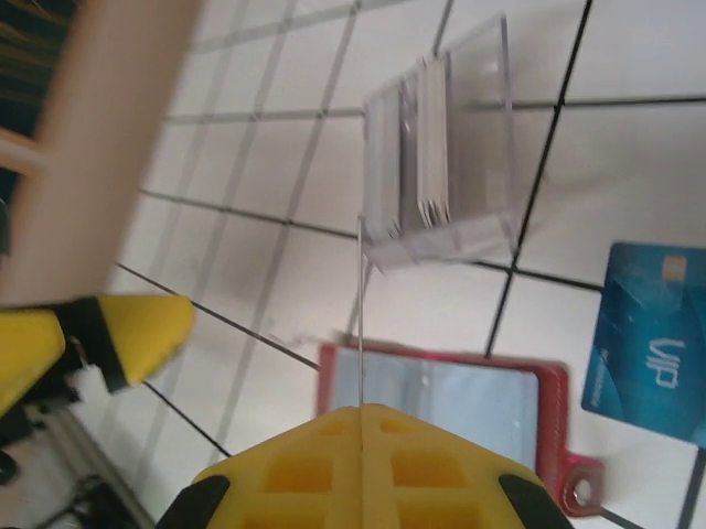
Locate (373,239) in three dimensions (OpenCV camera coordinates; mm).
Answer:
(12, -17, 253)

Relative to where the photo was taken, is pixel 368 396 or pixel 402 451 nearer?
pixel 402 451

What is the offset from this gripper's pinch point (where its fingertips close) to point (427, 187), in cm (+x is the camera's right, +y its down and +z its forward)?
(3.4, -7.4, 11.9)

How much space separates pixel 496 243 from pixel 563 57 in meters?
0.116

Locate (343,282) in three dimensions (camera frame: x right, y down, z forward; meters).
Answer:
(-0.007, 0.010, 0.323)

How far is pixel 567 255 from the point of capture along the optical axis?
0.230 m

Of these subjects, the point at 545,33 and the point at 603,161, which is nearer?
the point at 603,161

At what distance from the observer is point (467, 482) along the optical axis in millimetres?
62

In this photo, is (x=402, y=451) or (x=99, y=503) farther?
(x=99, y=503)

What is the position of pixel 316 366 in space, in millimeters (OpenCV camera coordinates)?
(-27, 72, 321)

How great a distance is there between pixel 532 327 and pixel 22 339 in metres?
0.227

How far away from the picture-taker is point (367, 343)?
0.298 metres

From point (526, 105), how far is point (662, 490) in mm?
212

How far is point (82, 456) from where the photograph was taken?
51.3 cm

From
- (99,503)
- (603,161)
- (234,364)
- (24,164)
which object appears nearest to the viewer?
(603,161)

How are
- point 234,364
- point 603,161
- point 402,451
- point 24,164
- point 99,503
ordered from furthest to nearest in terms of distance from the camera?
point 24,164, point 99,503, point 234,364, point 603,161, point 402,451

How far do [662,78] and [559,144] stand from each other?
0.055m

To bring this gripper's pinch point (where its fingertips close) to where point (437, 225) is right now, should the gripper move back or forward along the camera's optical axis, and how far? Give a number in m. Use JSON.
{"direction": "forward", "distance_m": 0.132}

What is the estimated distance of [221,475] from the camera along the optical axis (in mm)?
64

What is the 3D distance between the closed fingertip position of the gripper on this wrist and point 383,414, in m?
0.012

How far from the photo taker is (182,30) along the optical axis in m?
0.622

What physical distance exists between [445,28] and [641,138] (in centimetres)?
16.5

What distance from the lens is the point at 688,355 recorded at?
19.0cm

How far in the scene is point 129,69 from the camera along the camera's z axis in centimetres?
59.1

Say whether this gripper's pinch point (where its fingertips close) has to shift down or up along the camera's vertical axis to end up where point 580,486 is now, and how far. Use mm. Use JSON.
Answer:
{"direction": "down", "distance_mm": 68}

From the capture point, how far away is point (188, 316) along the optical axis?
0.252 m

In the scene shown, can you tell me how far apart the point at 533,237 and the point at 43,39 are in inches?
24.18
